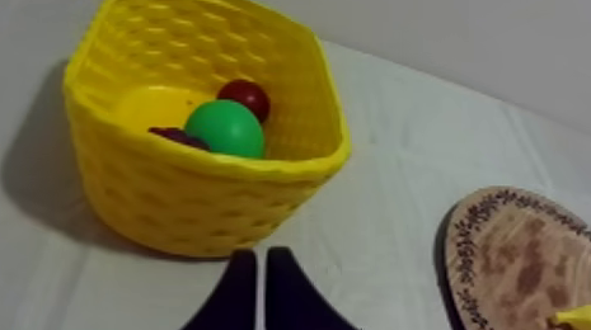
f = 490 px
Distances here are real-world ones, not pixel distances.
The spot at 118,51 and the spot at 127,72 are 2.4 cm apart.
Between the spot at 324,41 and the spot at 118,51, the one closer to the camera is the spot at 118,51.
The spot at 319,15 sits 61.6 cm from the camera.
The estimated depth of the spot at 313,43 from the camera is 39.5 cm.
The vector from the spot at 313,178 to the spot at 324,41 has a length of 40.7 cm.
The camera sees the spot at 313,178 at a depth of 26.7 cm.
